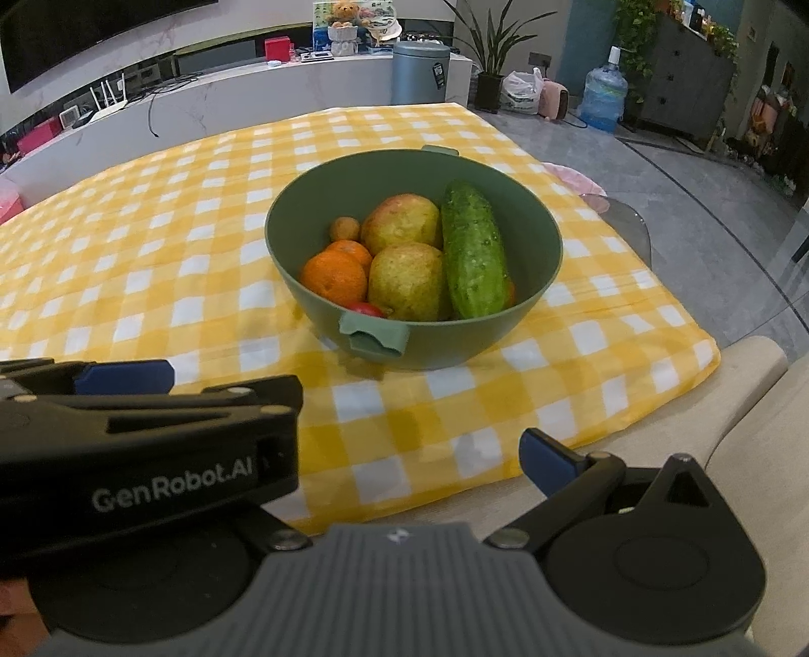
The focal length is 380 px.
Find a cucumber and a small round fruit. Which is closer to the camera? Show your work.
Cucumber: pixel (473, 250), depth ~ 21.1 cm
Small round fruit: pixel (345, 228), depth ~ 29.1 cm
Compare the depths: 21.1 < 29.1
Answer: cucumber
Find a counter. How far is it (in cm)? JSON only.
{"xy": [228, 96], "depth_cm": 129.6}
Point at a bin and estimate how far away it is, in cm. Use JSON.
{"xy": [421, 71], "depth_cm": 129.2}
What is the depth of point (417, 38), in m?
1.500
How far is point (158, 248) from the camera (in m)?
0.333
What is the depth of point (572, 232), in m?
0.369
